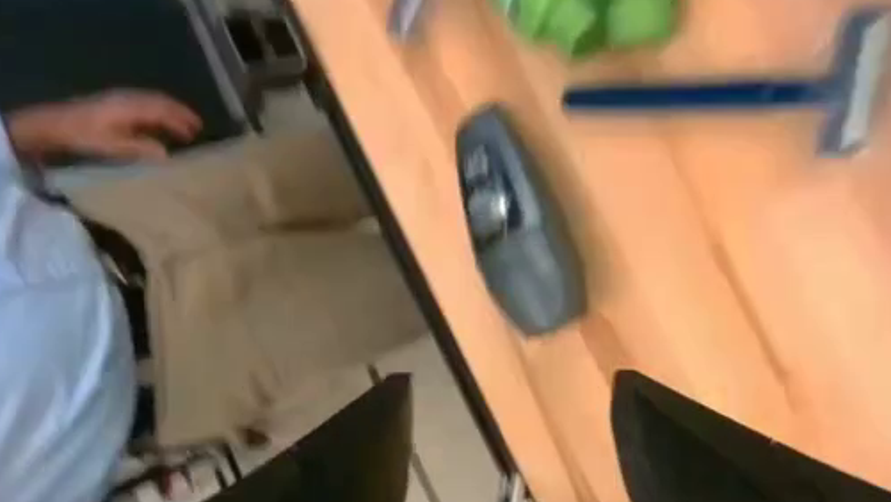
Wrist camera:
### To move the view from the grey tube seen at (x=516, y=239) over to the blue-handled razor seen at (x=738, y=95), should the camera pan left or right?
right

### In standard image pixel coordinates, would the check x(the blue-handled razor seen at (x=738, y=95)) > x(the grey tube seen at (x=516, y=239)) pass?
yes

